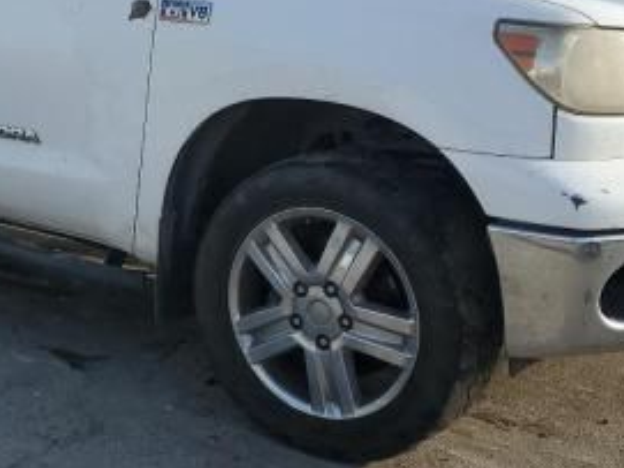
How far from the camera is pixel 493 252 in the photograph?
3.40m

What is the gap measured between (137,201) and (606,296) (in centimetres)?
145

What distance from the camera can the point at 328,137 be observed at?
417 centimetres

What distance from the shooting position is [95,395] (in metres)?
4.21

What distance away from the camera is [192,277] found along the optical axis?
4103 millimetres

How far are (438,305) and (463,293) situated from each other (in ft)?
0.25

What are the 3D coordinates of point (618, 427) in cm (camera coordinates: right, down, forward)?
(95, 61, 420)

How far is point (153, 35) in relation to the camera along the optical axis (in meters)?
3.86

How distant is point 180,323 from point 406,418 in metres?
1.60

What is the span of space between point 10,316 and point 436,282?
2.17m

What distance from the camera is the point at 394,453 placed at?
12.2 feet

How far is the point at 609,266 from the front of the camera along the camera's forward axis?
3.29m

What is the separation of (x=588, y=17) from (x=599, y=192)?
0.44 metres

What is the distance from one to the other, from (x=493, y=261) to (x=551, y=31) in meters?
0.64

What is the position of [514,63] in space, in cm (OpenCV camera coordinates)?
(51, -43, 330)

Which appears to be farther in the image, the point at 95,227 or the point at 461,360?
the point at 95,227

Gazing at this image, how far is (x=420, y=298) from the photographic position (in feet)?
11.4

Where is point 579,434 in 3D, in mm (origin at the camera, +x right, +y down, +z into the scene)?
(817, 617, 4119)

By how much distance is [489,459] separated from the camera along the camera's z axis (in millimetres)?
3876
